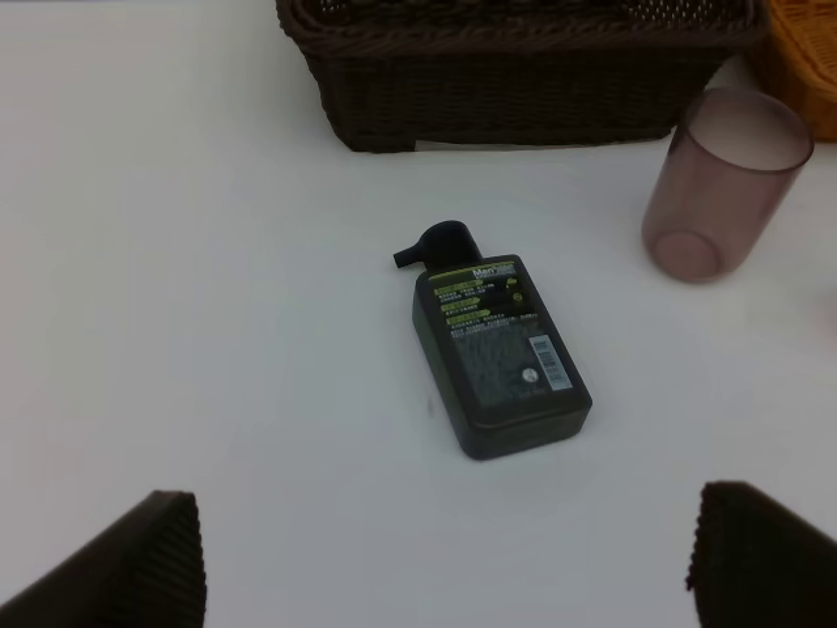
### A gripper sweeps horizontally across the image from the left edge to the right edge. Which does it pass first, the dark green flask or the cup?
the dark green flask

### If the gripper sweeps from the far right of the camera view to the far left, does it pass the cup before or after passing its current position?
before

